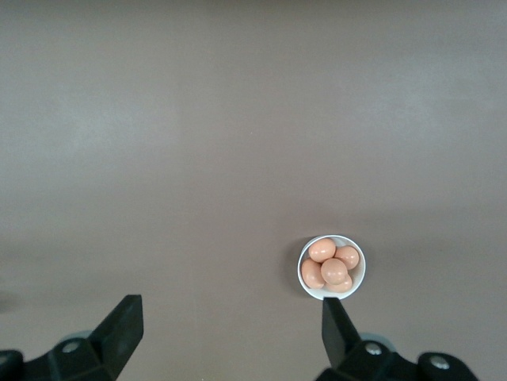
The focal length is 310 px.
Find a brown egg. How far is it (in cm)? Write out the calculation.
Pixel: (310, 269)
Edge pixels: (308, 259), (315, 288)
Size in pixels = sqrt((315 - 308)**2 + (288 - 259)**2) = 30 px
Real size ~ 5.1 cm
Depth = focal length * real size / size in pixels = 310 * 5.1 / 30 = 52.7 cm
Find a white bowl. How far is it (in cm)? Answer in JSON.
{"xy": [358, 271], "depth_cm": 54.6}
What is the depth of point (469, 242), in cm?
57.8
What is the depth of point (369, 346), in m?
0.10
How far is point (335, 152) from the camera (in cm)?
55.2
